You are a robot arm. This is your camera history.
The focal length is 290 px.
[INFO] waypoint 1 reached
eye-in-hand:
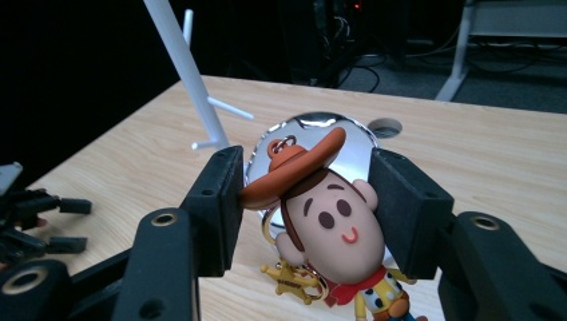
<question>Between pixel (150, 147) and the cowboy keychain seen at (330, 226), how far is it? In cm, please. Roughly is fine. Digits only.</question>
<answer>52</answer>
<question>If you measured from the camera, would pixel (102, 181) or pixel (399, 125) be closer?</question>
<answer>pixel (399, 125)</answer>
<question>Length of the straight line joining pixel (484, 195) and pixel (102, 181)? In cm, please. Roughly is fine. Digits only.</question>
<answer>56</answer>
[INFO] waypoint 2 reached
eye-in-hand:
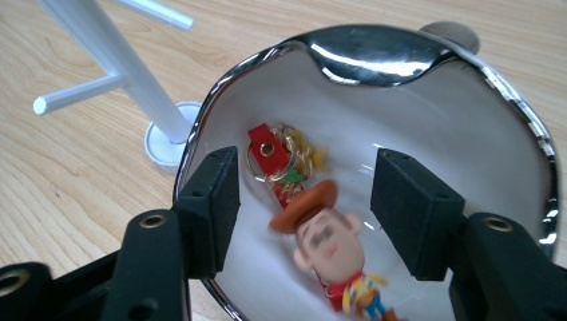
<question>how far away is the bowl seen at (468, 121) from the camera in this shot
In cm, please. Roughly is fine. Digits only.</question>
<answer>11</answer>
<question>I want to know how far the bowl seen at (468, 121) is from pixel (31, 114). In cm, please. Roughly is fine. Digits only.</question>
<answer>36</answer>
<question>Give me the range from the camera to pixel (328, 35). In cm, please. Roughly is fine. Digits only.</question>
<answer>10</answer>
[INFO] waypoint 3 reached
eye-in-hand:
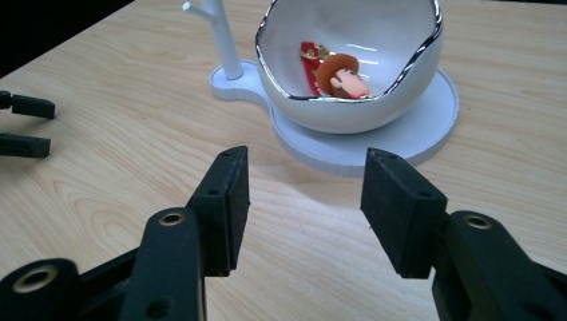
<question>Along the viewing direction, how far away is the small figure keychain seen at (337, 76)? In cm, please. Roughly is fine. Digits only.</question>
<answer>24</answer>
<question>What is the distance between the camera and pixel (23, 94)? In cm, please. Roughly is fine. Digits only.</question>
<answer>42</answer>
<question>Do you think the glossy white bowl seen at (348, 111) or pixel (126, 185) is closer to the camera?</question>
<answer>glossy white bowl seen at (348, 111)</answer>
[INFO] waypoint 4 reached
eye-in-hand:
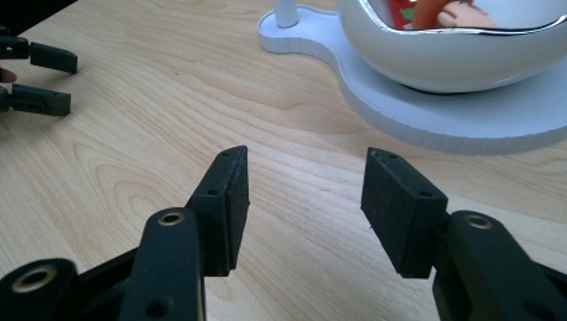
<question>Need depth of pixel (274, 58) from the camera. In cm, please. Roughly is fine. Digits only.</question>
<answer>26</answer>
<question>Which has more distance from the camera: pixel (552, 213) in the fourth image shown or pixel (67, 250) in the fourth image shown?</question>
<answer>pixel (67, 250) in the fourth image shown</answer>
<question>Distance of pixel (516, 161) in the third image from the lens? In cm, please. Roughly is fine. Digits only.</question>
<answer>22</answer>
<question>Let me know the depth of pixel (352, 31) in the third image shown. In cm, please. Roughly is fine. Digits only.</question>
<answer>26</answer>
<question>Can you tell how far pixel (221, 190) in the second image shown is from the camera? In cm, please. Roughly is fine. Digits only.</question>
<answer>8</answer>
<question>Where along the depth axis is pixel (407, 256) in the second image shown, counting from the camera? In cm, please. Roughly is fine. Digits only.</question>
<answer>8</answer>
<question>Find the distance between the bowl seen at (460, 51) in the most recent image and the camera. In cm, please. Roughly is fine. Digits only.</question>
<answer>13</answer>
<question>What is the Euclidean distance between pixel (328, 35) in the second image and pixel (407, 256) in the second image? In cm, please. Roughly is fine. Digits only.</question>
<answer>7</answer>
